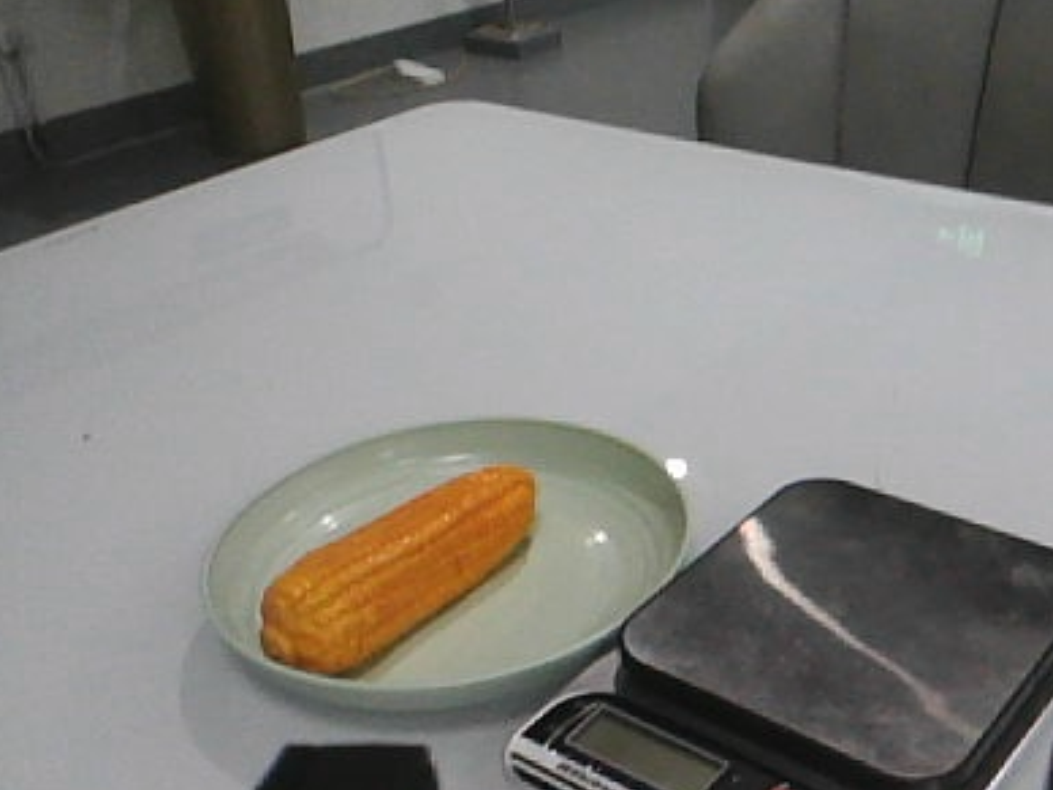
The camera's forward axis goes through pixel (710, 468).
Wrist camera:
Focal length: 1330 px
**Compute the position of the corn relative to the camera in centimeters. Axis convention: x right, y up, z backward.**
(-13.1, -4.7, -49.8)

